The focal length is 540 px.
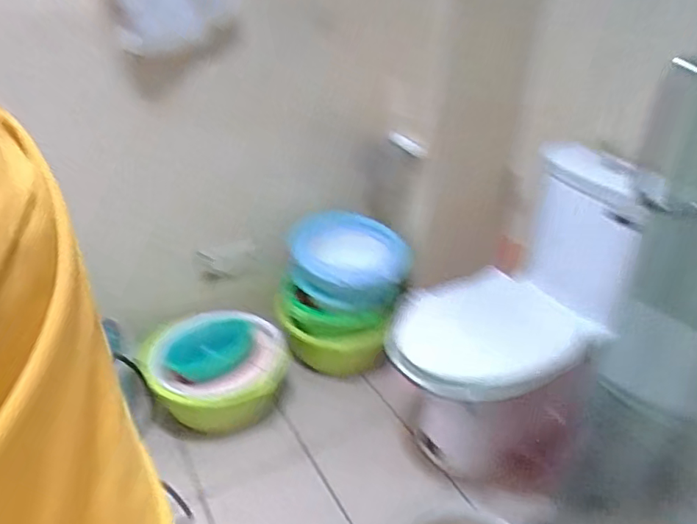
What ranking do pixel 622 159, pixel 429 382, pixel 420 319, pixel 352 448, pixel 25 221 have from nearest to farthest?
pixel 25 221 < pixel 429 382 < pixel 622 159 < pixel 352 448 < pixel 420 319

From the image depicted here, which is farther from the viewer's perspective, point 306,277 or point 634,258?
point 306,277

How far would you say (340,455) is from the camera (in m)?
1.551

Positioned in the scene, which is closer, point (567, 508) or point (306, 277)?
point (567, 508)

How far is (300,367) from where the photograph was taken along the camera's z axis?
5.996 ft

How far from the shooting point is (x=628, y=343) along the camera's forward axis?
144.9cm

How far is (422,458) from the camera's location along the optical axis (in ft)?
5.188

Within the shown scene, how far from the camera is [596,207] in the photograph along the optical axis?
1.511 meters

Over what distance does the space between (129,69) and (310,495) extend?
1.228m

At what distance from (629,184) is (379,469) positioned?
100.6cm

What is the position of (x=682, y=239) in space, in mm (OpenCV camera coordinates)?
(757, -51, 1229)

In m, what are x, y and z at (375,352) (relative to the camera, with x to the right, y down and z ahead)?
(0.082, 0.279, 1.667)

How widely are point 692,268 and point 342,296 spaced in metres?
0.900

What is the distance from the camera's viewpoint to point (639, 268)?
4.443 feet

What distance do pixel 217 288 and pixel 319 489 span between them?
0.764 metres

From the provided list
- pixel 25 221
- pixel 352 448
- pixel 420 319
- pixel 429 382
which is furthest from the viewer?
pixel 420 319

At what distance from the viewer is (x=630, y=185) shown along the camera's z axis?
1.381m

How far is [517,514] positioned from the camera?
4.688 ft

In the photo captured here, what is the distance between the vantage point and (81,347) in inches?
5.43

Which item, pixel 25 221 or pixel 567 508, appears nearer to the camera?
pixel 25 221

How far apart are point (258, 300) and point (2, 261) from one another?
5.582ft

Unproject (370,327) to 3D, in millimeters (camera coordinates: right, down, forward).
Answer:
(64, 195, 1607)

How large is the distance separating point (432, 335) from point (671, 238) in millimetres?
776
